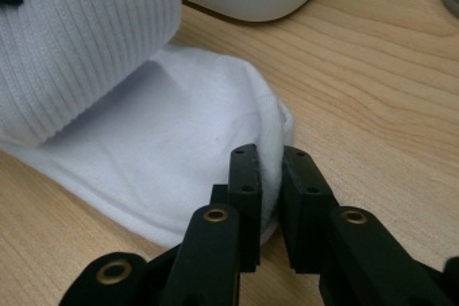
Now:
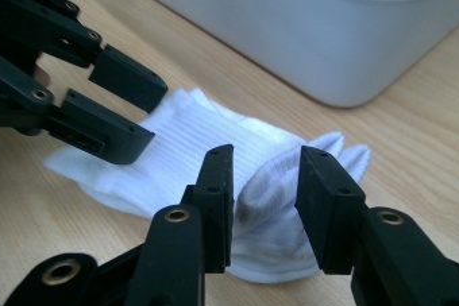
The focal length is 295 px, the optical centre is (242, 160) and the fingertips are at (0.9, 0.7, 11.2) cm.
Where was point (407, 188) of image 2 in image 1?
[349, 102]
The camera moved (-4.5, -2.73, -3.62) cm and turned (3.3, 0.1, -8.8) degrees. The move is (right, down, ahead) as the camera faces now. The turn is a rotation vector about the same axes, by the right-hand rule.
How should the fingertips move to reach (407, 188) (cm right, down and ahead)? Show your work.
In image 1: (349, 102)
Lens distortion: small
With the camera's turn undone = (349, 102) rotated by (-3.3, -0.1, 8.8) degrees = (354, 136)
Parallax in x = 354 - 407 = -53 px
Pixels from centre = 354 - 242 = 112 px
Depth = (focal length * move right - pixels from centre * move ahead) / parallax = (295 * (-4.5) - 112 * (-3.62)) / (-53) = (-1327.5 - (-405.44)) / (-53) = -922.06 / (-53) = 17.4 cm
Right of the camera = (x - centre x) * depth / focal length = (407 - 242) * 17.4 / 295 = 9.7 cm
Down from the camera = (y - centre y) * depth / focal length = (188 - 160) * 17.4 / 295 = 1.7 cm
Offset = (right, down, depth) - fingertips = (9.7, 1.7, 17.4) - (0.9, 0.7, 11.2) = (8.8, 1.0, 6.2) cm
Would closing now pinch that exact spot? no
